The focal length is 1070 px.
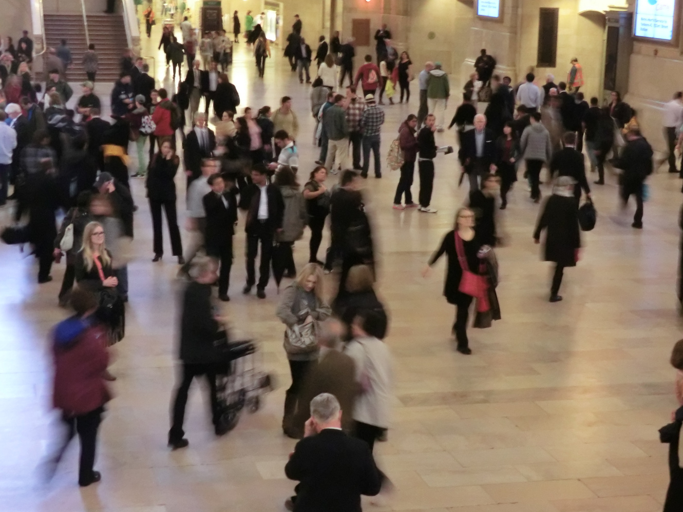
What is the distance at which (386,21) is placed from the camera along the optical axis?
3863 centimetres

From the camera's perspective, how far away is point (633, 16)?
76.9ft

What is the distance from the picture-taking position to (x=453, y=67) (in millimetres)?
38038

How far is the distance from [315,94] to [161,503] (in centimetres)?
1446

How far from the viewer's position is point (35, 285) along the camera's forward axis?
39.8ft

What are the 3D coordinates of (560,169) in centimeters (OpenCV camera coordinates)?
(306, -121, 1498)

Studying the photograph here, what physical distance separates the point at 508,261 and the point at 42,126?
7256 millimetres

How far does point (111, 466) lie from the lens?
758 centimetres

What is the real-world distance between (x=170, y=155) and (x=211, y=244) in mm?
1619

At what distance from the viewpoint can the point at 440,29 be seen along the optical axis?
37.9m

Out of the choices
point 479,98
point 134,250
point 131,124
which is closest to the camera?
point 134,250

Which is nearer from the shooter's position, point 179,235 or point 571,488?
point 571,488

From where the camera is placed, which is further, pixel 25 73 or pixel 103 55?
pixel 103 55

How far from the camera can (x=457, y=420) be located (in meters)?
8.57

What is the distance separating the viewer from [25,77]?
21222 millimetres

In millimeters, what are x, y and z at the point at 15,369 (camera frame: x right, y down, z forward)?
(-2908, 1015, 9525)

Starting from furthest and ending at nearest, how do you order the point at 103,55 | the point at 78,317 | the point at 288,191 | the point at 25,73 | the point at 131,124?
the point at 103,55 > the point at 25,73 > the point at 131,124 > the point at 288,191 > the point at 78,317

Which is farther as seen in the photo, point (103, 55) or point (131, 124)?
point (103, 55)

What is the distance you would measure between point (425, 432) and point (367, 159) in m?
10.5

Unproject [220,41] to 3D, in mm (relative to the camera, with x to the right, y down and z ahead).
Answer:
(-3886, -6889, 34352)

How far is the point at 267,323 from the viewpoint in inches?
431

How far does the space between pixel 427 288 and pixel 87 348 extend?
6.17 metres

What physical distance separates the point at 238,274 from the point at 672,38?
12.9 metres
